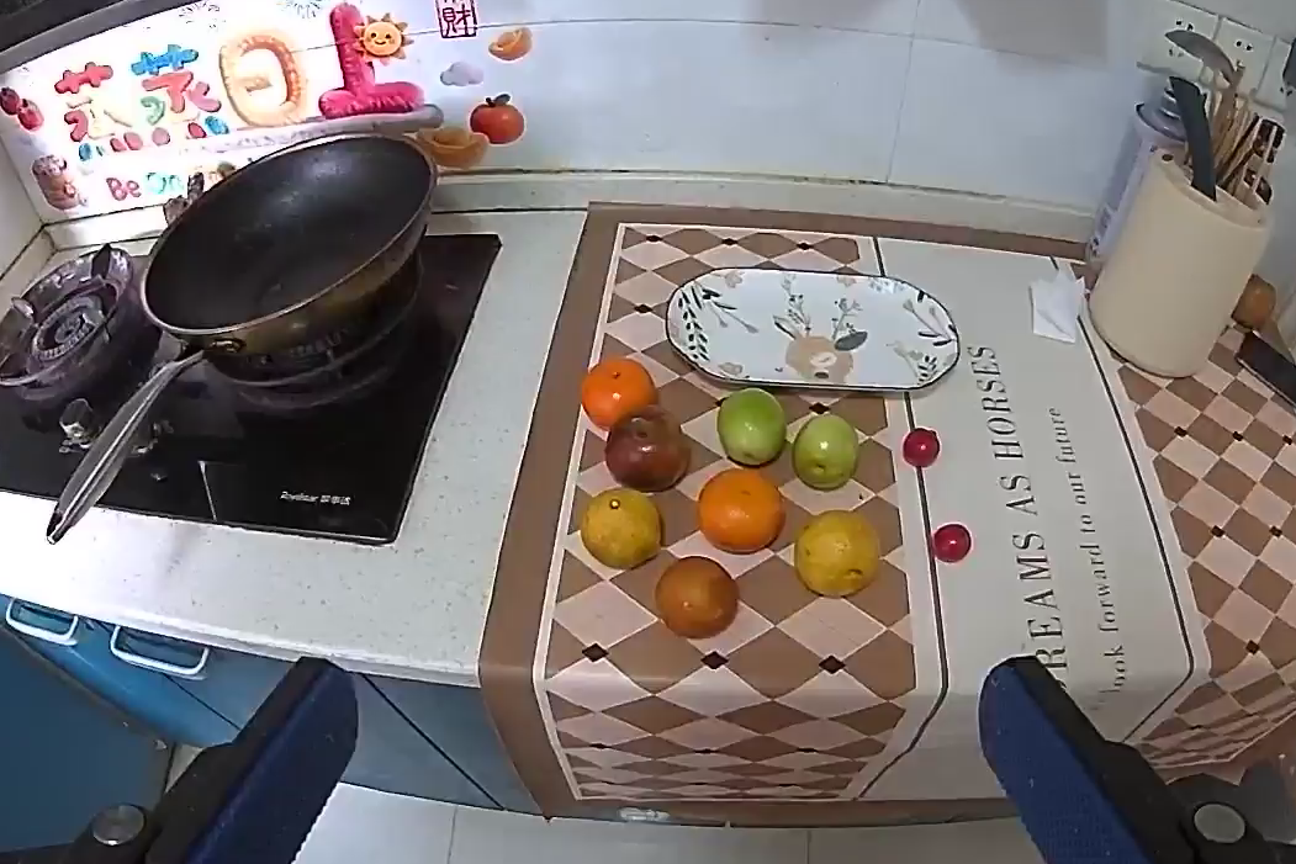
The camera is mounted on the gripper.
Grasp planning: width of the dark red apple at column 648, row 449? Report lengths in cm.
~6.4cm
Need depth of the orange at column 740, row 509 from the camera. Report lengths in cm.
~54.2cm
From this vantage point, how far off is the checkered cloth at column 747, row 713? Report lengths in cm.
~52.1cm
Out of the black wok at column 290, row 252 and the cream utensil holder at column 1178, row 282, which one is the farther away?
The black wok
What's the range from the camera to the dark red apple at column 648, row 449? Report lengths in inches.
~22.5in
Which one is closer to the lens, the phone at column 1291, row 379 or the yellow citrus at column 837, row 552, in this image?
The yellow citrus
